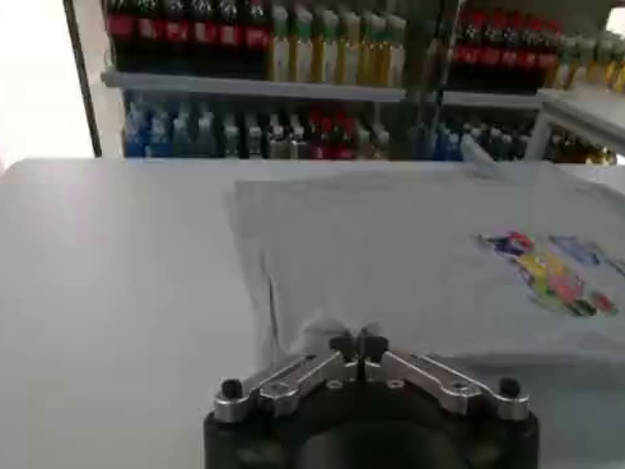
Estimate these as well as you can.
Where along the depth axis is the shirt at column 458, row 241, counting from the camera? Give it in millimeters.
454 millimeters
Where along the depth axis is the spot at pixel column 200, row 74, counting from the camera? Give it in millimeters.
1210 millimeters
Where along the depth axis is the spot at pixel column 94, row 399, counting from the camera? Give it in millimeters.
264 millimeters
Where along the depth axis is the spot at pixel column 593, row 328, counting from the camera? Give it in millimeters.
336 millimeters
